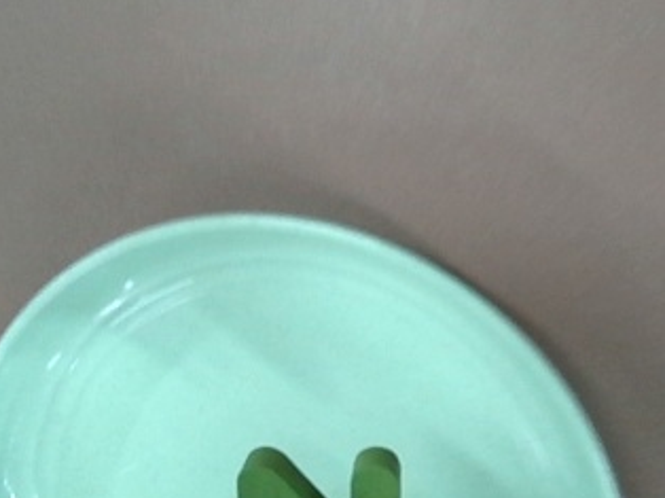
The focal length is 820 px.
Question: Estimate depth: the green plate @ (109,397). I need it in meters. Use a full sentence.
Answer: In this image, the depth of the green plate @ (109,397) is roughly 0.256 m.

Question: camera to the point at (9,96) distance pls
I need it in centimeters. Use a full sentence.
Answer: The depth of the point at (9,96) is 26.0 cm.

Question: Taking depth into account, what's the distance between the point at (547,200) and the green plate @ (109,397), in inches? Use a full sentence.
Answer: The distance from the point at (547,200) to the green plate @ (109,397) is 5.7 in.

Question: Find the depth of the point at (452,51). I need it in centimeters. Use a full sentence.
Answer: The depth of the point at (452,51) is 22.3 cm.

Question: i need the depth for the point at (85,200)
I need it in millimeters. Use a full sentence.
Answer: The distance from the camera to the point at (85,200) is 257 mm.

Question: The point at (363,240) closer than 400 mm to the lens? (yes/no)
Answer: Yes

